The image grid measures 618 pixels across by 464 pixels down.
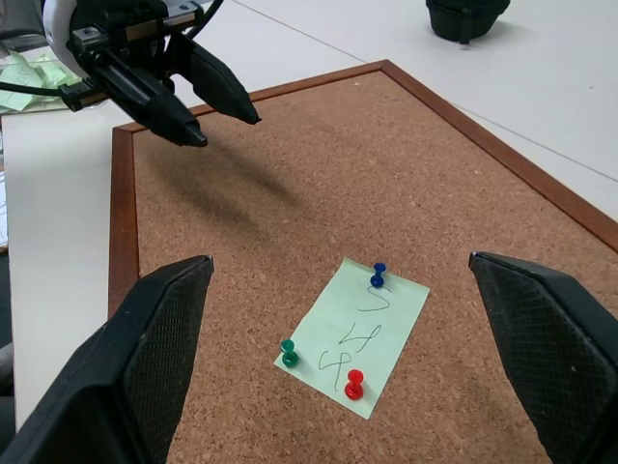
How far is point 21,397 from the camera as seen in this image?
0.189 meters

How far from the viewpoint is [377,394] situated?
0.168 m

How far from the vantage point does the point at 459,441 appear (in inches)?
5.99

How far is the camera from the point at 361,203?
10.04 inches

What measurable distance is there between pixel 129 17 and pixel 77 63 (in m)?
0.048

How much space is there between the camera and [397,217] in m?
0.243

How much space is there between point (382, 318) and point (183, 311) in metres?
0.133

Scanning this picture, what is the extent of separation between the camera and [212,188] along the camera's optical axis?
282mm

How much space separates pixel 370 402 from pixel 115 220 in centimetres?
20.6

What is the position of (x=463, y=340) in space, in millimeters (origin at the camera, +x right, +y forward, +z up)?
(76, 182, -52)

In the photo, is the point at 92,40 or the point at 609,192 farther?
the point at 609,192

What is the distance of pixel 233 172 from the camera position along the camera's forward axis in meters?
0.292

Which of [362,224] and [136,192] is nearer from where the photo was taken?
[362,224]

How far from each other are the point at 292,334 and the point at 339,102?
23.9 centimetres

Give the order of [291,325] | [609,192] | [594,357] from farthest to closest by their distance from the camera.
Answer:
[609,192] > [291,325] > [594,357]

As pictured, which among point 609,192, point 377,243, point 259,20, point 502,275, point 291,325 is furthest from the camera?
point 259,20

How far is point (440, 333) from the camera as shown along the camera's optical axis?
18.6cm

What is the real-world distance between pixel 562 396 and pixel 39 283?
0.276 m

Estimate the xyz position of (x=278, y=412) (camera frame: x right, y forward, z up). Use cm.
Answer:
(-1.2, 16.7, -7.9)

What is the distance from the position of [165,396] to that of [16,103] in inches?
19.83

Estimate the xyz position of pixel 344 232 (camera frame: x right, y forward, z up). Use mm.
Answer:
(25, 238, 0)

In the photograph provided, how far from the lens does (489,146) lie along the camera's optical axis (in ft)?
0.930

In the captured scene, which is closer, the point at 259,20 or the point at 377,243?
the point at 377,243
